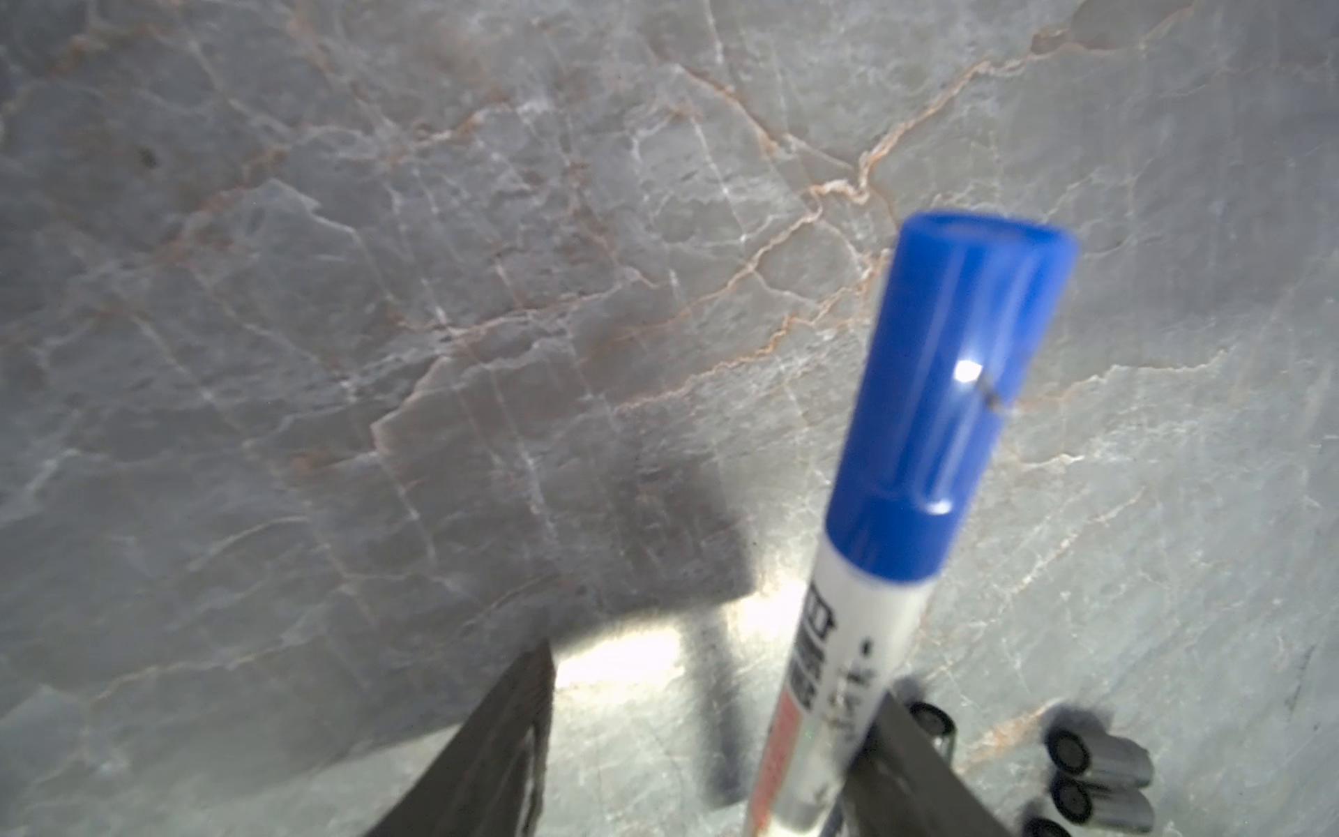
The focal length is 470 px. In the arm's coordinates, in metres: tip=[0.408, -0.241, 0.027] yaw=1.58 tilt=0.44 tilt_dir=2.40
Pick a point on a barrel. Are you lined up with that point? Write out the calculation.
Barrel: pixel (835, 681)
Where the gripper would land: (657, 646)
Gap right in the image ~ 0.008 m
Gap up in the image ~ 0.024 m (measured parallel to the ground, though from here the point appears below the landing spot)
Image right, in the arm's axes = (cos(yaw), sin(yaw)) = (cos(1.58), sin(1.58)) = (-0.009, 1.000)
Image up, in the arm's axes = (-sin(yaw), cos(yaw)) = (-1.000, -0.009)
Move = gap right * image right + gap up * image up = 0.008 * (-0.009, 1.000) + 0.024 * (-1.000, -0.009) = (-0.024, 0.008) m
Goal = tip + move = (0.408, -0.241) + (-0.024, 0.008) = (0.384, -0.233) m
Length of the move = sqrt((-0.024)**2 + 0.008**2) = 0.025 m
Lined up (within 0.02 m)? 0.025 >= 0.02, so no
